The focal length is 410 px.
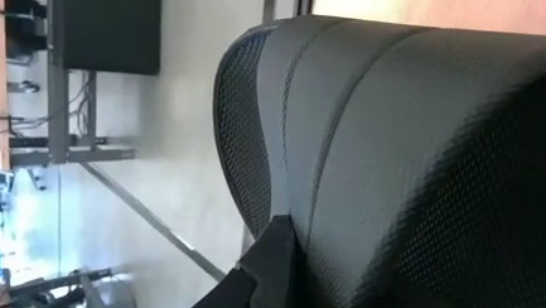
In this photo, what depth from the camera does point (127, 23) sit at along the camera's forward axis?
2432 mm

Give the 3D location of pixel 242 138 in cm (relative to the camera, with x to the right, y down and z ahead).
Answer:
(-1.1, -0.6, 14.5)

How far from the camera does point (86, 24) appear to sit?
2.284 m

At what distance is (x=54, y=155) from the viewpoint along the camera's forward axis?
9.229 feet

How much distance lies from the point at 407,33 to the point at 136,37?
8.642 ft

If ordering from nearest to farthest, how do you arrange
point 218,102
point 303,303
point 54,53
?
point 303,303 < point 218,102 < point 54,53

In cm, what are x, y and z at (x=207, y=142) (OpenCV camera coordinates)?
(-36.4, -6.5, 225.2)

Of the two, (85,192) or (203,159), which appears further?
(85,192)

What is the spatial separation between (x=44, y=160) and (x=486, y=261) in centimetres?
318.4

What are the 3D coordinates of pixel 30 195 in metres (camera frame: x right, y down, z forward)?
(-2.901, 0.491, 4.769)

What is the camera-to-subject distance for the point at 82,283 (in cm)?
340.0

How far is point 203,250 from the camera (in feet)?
7.561

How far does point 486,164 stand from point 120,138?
10.770 ft

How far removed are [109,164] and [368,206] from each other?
358.6 centimetres

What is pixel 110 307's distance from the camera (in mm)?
3143

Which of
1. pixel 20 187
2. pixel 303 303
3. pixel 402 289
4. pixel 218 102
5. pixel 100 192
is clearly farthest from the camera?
pixel 20 187

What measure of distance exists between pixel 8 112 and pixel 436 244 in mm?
3014

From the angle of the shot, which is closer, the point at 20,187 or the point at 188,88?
the point at 188,88

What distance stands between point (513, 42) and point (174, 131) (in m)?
2.534

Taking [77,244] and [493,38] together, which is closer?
[493,38]

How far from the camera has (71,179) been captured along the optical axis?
4188 millimetres

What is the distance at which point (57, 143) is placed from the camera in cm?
280.7

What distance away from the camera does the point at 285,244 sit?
0.283ft
